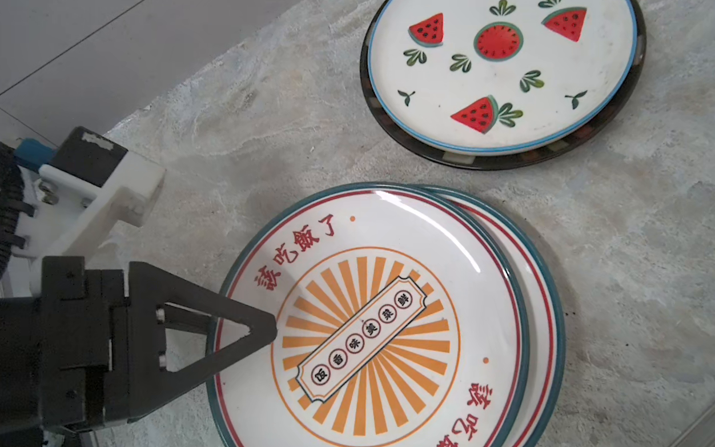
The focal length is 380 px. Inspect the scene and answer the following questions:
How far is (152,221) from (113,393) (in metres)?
0.224

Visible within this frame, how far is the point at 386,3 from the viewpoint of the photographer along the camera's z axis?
365 mm

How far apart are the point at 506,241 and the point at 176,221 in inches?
11.25

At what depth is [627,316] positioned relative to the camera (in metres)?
0.222

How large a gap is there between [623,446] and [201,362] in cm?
24.1

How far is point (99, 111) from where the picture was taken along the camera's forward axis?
49.9cm

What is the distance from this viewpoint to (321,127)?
1.203 feet

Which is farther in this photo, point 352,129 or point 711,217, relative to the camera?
point 352,129

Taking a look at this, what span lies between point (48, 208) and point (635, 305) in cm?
34.0

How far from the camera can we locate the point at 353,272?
27.5cm

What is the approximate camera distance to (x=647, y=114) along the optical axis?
0.276 m

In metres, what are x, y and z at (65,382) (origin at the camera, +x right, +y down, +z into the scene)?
(-0.120, 0.063, 0.174)

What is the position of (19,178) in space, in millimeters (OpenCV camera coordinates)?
(-162, -19, 217)

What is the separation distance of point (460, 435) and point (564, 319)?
9.9cm

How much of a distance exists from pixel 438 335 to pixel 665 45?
291 millimetres

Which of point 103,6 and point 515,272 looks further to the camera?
point 103,6

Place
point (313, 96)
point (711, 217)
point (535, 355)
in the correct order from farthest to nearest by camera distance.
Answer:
point (313, 96), point (711, 217), point (535, 355)

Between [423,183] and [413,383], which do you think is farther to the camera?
[423,183]

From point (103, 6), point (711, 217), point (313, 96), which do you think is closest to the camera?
point (711, 217)

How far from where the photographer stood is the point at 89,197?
0.222m

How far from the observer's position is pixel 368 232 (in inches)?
10.98

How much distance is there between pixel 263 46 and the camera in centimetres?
43.7

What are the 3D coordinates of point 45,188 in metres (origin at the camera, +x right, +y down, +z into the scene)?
(-0.154, -0.015, 0.221)
